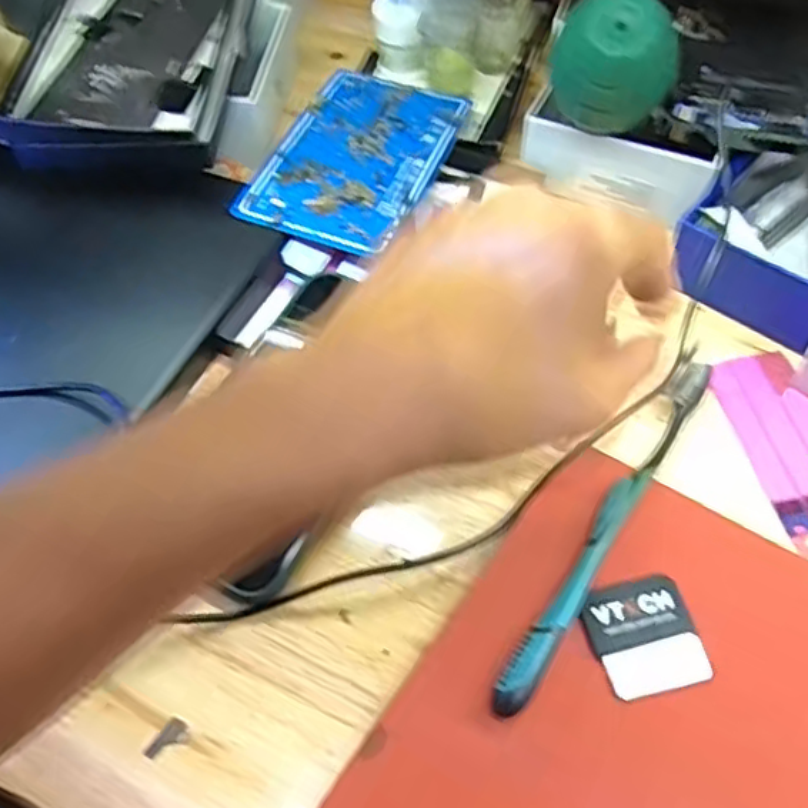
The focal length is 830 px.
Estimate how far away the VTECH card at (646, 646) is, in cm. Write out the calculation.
Opposite edges: (620, 582), (663, 693)
Physical size across the view ≈ 4.5 cm
Size in the image = sqrt((663 - 620)^2 + (693 - 582)^2) = 119 px
Distance = focal length * physical size / size in the image = 830 * 4.5 / 119 = 31.4 cm
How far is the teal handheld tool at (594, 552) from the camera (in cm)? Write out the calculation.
Opposite edges: (703, 364), (497, 716)
Physical size across the view ≈ 16.5 cm
Size in the image = sqrt((703 - 497)^2 + (716 - 364)^2) = 408 px
Distance = focal length * physical size / size in the image = 830 * 16.5 / 408 = 33.6 cm
